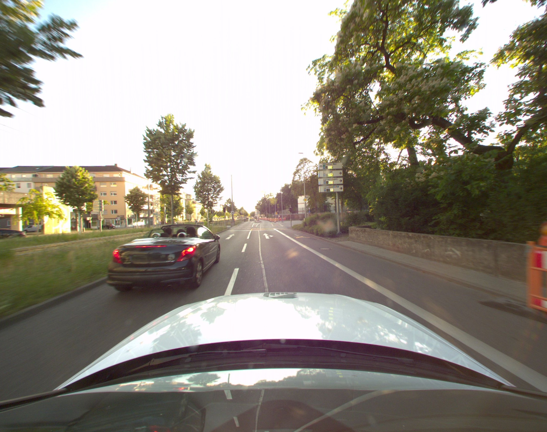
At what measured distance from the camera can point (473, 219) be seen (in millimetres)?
8219

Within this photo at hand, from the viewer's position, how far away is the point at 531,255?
3.06 meters

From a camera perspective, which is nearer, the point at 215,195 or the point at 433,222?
the point at 433,222

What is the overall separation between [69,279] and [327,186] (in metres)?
14.2

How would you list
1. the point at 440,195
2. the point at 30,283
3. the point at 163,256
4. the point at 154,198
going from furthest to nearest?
the point at 154,198, the point at 440,195, the point at 30,283, the point at 163,256

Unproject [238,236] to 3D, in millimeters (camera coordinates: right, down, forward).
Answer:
(-3302, 1769, 17266)

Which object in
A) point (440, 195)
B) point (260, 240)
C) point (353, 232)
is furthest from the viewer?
point (260, 240)

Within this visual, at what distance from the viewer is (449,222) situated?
802cm

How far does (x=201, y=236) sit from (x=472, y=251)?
22.6ft

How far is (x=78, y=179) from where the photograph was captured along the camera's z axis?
20.3 metres

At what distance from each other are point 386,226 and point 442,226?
2.56m

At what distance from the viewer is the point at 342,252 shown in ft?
28.5

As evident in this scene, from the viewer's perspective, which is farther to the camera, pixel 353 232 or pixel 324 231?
pixel 324 231

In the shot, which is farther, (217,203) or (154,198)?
(154,198)

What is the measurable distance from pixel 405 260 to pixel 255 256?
5.18 meters

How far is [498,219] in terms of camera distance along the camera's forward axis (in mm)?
5990

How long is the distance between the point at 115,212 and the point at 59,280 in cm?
7231

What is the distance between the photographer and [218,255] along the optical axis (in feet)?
23.4

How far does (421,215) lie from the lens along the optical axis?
28.2 ft

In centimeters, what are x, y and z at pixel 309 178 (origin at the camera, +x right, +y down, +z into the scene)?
(442, -495, 2845)

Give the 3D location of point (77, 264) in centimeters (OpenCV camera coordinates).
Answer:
(-560, 138, 575)

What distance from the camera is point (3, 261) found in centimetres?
641

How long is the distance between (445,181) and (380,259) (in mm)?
3508
